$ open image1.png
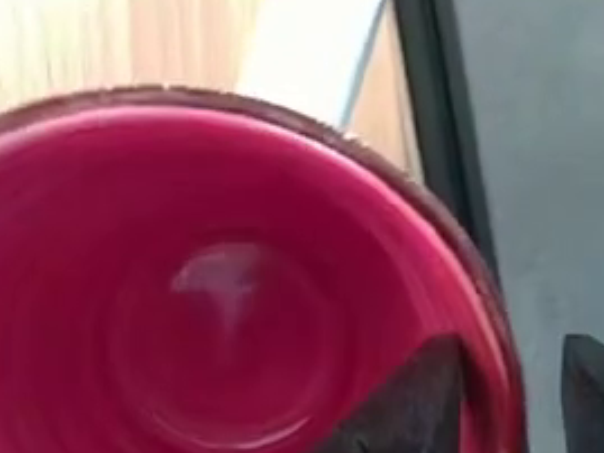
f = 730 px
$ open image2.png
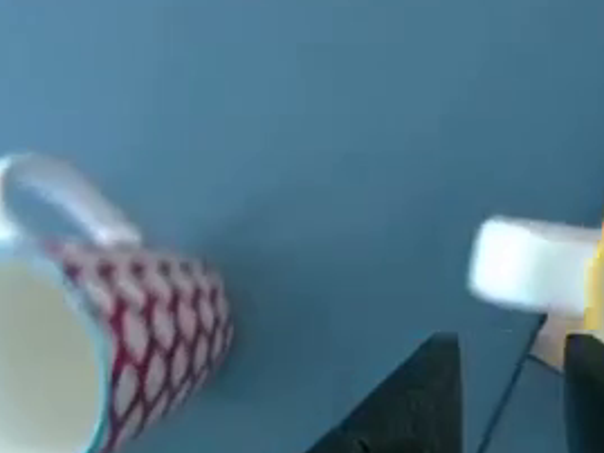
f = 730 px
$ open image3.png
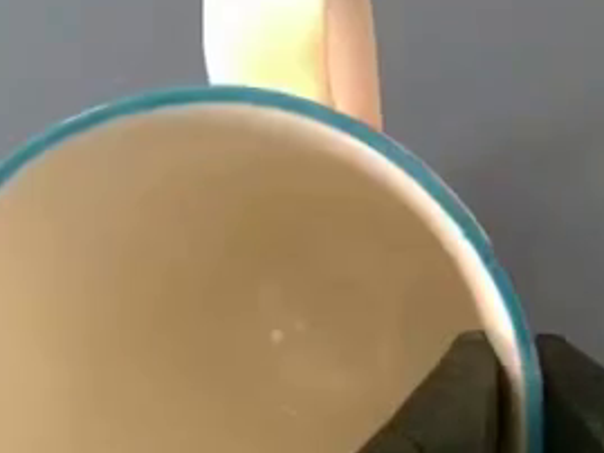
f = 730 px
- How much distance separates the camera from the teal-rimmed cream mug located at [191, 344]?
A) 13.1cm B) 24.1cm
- A)
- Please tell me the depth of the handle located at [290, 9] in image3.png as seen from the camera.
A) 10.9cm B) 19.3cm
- A)
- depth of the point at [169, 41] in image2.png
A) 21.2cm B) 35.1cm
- B)
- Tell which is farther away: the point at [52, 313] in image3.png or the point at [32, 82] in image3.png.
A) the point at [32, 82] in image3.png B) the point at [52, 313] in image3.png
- A)
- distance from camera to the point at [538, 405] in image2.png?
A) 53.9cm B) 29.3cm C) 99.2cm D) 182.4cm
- B)
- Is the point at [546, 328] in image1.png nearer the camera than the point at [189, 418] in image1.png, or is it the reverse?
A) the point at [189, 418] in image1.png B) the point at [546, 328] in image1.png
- A)
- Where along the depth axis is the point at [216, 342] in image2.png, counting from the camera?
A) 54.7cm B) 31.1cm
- B)
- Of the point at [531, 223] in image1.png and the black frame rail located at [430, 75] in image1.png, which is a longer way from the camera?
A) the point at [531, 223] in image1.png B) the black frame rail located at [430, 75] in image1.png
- A)
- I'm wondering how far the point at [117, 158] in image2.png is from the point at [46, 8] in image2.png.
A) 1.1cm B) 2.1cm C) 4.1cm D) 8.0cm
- D)
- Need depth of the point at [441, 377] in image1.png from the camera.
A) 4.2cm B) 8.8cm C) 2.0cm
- B)
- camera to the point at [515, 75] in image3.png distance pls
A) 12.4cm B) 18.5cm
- B)
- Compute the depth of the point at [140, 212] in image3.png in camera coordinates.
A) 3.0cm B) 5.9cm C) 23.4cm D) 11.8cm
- D)
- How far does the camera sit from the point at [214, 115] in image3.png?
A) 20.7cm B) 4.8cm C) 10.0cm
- C)
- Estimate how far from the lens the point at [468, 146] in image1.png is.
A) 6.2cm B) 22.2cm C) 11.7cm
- B)
